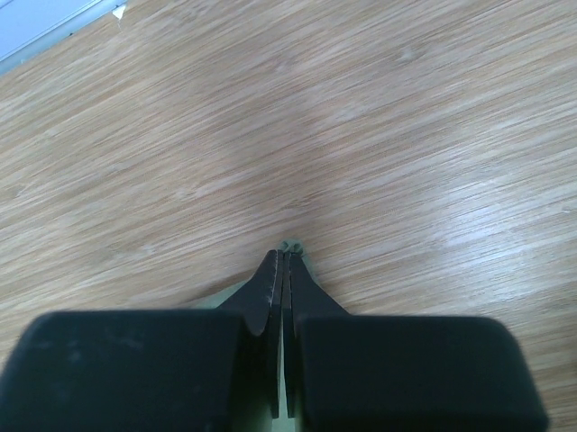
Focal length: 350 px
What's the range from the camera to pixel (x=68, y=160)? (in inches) 6.7
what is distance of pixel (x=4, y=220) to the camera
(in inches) 7.2
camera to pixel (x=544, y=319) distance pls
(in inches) 5.6
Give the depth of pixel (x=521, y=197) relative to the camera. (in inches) 5.3
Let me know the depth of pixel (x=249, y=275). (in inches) 6.4
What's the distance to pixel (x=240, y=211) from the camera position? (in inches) 6.2
